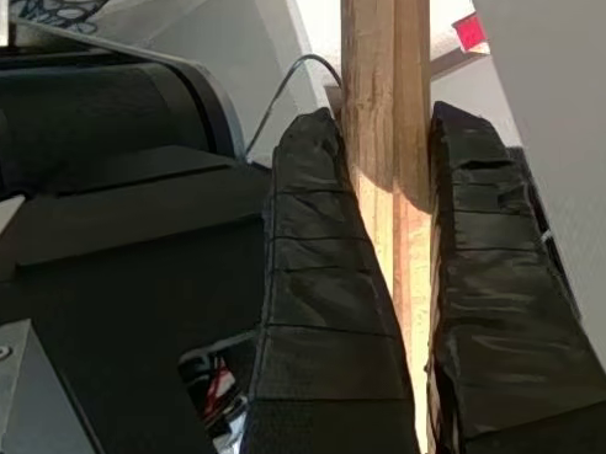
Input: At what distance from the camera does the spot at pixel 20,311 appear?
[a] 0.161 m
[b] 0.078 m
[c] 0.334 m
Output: c
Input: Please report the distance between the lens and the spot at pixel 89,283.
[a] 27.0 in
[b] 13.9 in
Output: b
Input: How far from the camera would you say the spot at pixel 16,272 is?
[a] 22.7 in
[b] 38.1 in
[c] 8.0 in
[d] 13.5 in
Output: d
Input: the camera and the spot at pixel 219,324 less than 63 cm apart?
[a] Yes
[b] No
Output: a
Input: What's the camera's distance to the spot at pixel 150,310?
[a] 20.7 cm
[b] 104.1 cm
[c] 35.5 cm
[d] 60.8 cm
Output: c
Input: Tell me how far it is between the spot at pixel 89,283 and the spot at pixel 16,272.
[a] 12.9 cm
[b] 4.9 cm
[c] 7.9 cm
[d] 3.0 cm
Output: d
